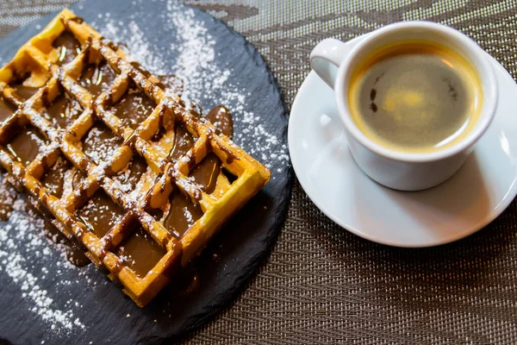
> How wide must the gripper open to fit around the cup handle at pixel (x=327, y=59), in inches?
Approx. 0.6 in.
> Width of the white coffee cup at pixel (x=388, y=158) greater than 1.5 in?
Yes.
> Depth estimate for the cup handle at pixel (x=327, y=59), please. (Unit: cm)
Approx. 41.3 cm.
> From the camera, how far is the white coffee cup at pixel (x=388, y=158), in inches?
Approx. 15.6 in.
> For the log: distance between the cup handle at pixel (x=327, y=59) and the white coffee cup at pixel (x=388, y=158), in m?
Approx. 0.060 m.
